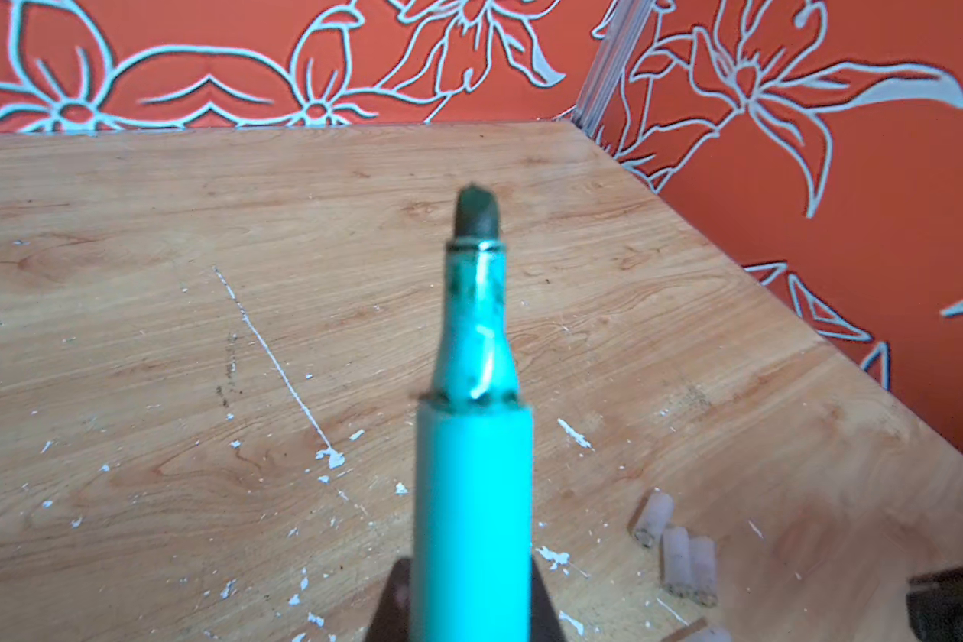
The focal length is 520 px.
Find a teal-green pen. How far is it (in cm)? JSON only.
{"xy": [473, 431], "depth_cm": 6.0}
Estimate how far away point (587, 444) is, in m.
0.377
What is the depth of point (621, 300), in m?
0.513
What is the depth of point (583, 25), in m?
0.746
